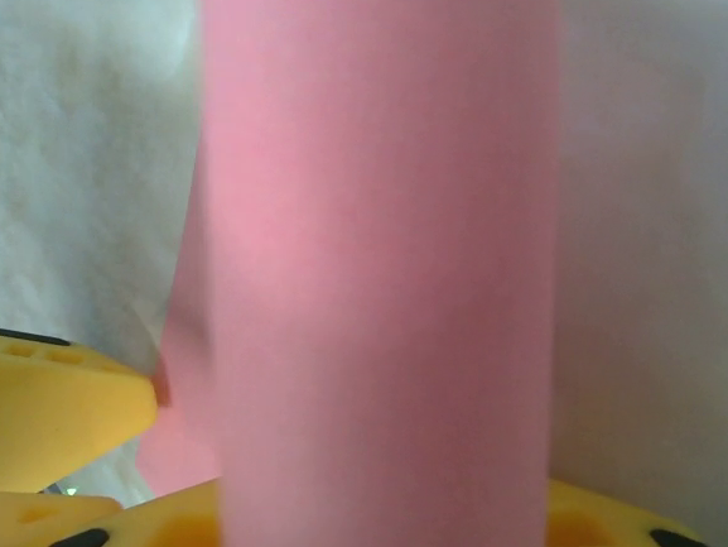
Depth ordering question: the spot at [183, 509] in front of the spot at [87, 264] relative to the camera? yep
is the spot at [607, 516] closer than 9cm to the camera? yep
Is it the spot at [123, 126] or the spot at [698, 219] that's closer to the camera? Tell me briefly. the spot at [698, 219]
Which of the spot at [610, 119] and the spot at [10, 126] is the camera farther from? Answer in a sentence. The more distant is the spot at [10, 126].
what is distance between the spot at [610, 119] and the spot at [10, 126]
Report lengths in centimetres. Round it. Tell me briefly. approx 23cm
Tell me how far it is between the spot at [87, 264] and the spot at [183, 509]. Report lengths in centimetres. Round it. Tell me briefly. ~14cm
